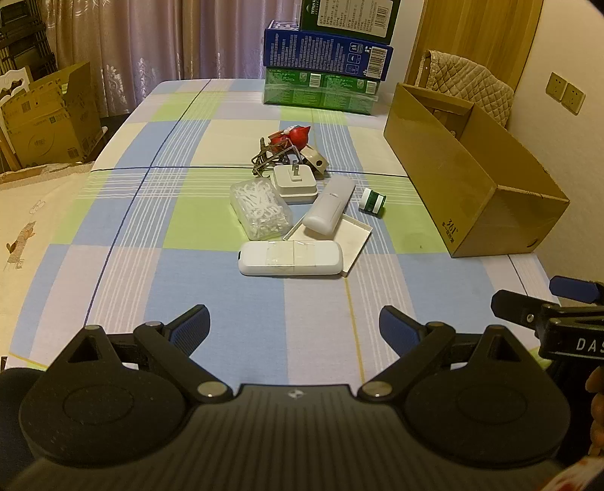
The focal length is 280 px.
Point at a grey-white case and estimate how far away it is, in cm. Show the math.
Location: (330, 206)
Edges: (317, 197), (344, 210)
Size in pixels = √((344 - 317)² + (210 - 197)²) = 30 px
Real size ≈ 3.9 cm
Depth = focal length · real size / size in pixels = 280 · 3.9 / 30 = 36.4 cm
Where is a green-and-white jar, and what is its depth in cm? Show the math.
Location: (373, 202)
Edges: (367, 213), (376, 191)
Size in pixels = √((376 - 367)² + (213 - 191)²) = 24 px
Real size ≈ 3.3 cm
Depth = focal length · real size / size in pixels = 280 · 3.3 / 24 = 38.5 cm
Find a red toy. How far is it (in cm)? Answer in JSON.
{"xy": [296, 134], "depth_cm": 45.2}
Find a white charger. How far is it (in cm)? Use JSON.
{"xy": [295, 183], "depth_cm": 38.3}
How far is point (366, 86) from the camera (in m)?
0.572
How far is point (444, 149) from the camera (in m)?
0.354
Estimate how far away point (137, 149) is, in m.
0.454
